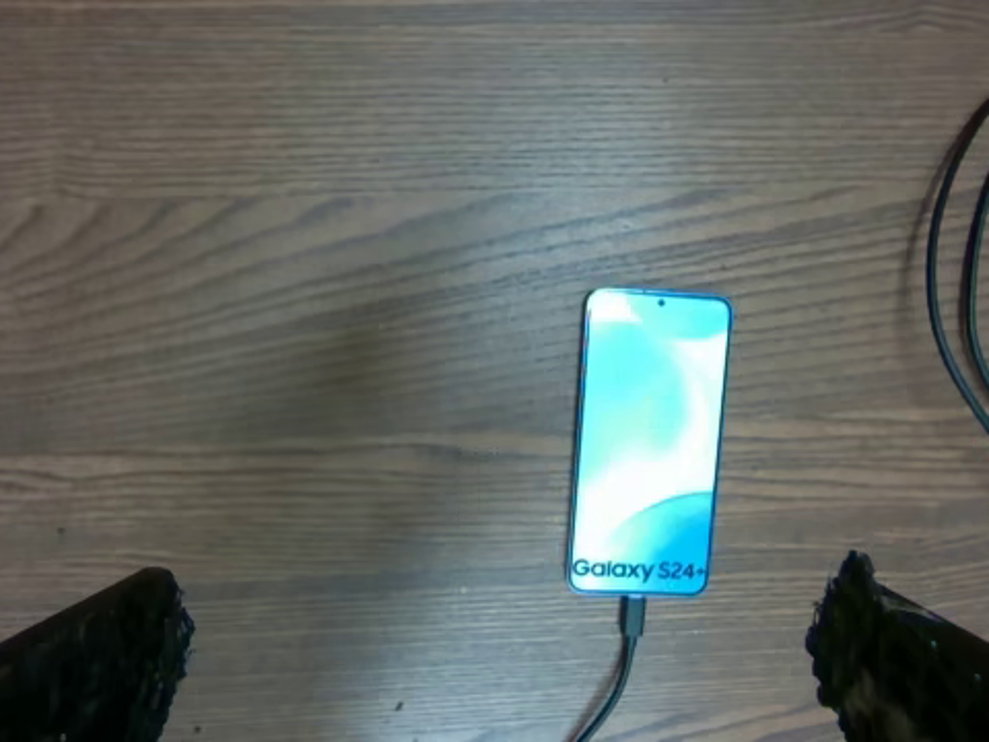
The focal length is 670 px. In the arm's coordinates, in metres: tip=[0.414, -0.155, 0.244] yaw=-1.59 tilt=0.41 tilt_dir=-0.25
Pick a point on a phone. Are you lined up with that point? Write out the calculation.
Phone: pixel (656, 330)
Going straight down, the gripper lands at: (462, 407)
Offset right in the image ≈ 0.097 m
Offset up in the image ≈ 0.040 m
Image right, in the arm's axes = (cos(yaw), sin(yaw)) = (cos(-1.59), sin(-1.59)) = (-0.019, -1.000)
Image up, in the arm's axes = (-sin(yaw), cos(yaw)) = (1.000, -0.019)
Move = offset right × image right + offset up × image up = 0.097 × (-0.019, -1.000) + 0.040 × (1.000, -0.019) = (0.038, -0.098) m
Goal = tip + move = (0.414, -0.155) + (0.038, -0.098) = (0.452, -0.253) m
Distance to move = √(0.038² + (-0.098)²) = 0.105 m
Lined up (within 0.02 m)? 0.105 ≥ 0.02, so no
